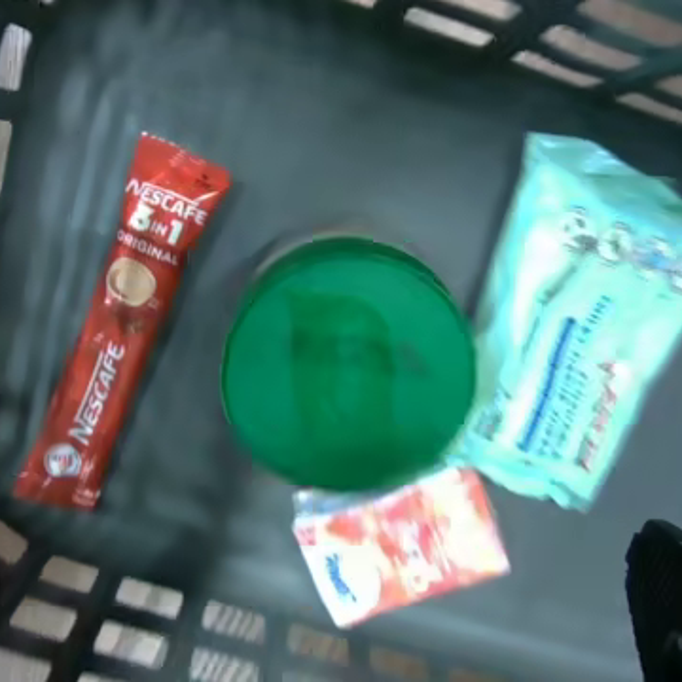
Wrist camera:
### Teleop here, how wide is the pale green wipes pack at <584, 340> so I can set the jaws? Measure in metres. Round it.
about 0.08 m

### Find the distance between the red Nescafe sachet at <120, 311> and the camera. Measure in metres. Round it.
about 0.24 m

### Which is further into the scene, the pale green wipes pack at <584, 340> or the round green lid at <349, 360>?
the pale green wipes pack

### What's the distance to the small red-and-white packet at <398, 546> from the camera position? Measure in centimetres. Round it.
about 25 cm

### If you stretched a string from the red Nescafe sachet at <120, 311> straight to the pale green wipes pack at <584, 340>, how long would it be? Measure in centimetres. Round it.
about 18 cm

